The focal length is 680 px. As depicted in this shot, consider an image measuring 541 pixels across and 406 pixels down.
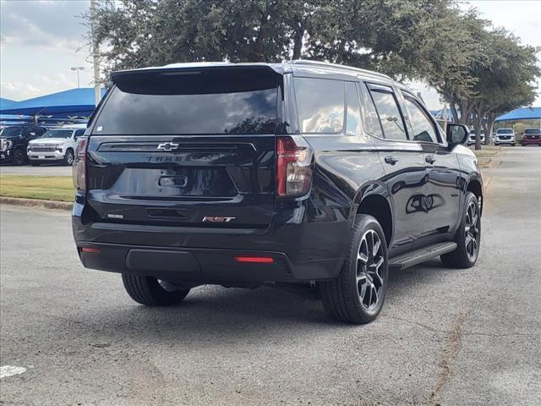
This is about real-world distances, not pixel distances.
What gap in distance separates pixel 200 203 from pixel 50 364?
143 centimetres

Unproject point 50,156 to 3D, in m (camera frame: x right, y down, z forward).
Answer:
(-9.68, -2.03, 29.97)

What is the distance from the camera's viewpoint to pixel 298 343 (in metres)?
4.73

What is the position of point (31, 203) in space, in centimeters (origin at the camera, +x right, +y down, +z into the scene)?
(-501, 1, 1431)

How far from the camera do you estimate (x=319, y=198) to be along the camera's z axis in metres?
4.59

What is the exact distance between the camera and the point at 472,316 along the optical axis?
5.37 m

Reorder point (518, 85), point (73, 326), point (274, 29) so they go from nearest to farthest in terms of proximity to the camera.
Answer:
point (73, 326) < point (274, 29) < point (518, 85)

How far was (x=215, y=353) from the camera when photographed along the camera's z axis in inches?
179

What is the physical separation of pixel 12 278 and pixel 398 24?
15.2m

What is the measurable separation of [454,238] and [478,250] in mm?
858

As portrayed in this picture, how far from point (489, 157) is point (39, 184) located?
24.5 meters

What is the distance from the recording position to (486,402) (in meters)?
3.69

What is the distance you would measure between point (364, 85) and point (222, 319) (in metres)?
2.28

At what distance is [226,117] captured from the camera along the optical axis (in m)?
4.70

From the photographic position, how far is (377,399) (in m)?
3.75

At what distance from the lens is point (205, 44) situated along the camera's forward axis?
19.4 m

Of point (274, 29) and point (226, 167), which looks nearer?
point (226, 167)

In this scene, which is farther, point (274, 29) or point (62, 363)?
point (274, 29)

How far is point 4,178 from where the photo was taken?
69.9 ft

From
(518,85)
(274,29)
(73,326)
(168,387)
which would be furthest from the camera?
(518,85)

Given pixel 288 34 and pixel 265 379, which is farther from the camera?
pixel 288 34

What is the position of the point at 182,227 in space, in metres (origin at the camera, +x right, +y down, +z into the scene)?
(-0.60, 0.17, 4.61)

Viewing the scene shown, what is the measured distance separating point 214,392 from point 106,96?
2560 mm
